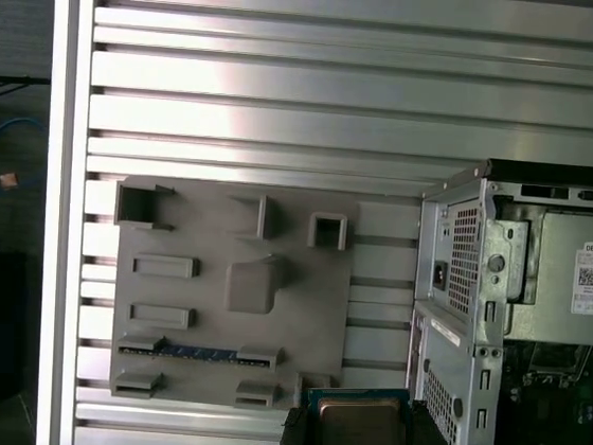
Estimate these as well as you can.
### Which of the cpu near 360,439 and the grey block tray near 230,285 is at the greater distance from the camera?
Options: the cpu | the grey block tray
the grey block tray

